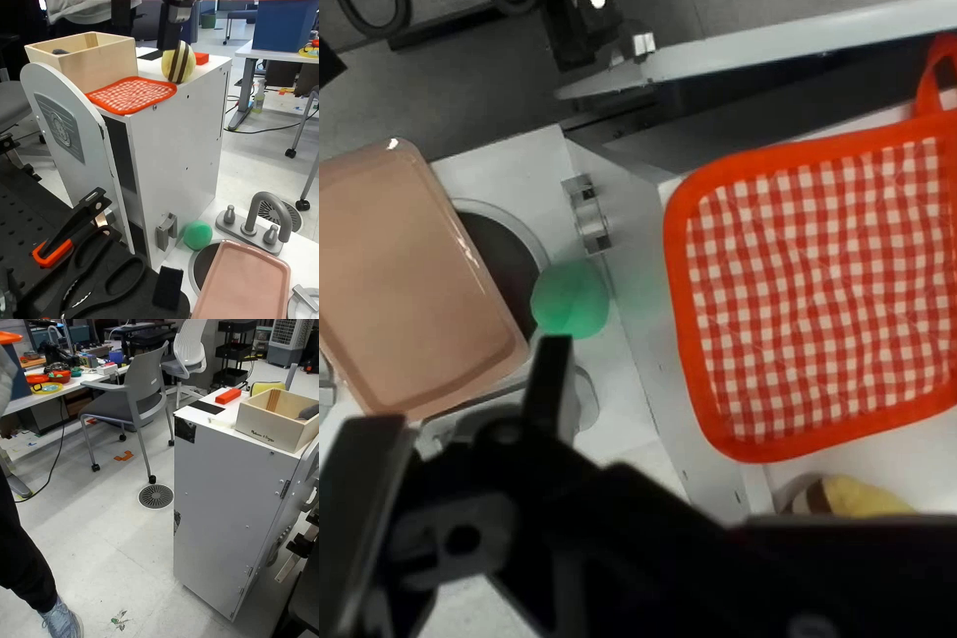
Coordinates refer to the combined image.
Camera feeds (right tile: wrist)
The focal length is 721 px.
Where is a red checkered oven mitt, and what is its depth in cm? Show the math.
Position in the image: (820, 289)
Edge pixels: (813, 140), (897, 427)
Apparent size = sqrt((897 - 813)**2 + (427 - 140)**2) = 299 px
Actual size ~ 10.8 cm
Distance = focal length * actual size / apparent size = 721 * 10.8 / 299 = 26.0 cm
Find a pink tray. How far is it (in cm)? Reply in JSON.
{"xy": [389, 274], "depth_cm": 59.0}
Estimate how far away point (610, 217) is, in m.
0.432
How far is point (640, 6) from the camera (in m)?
1.008
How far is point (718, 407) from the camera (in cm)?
24.7
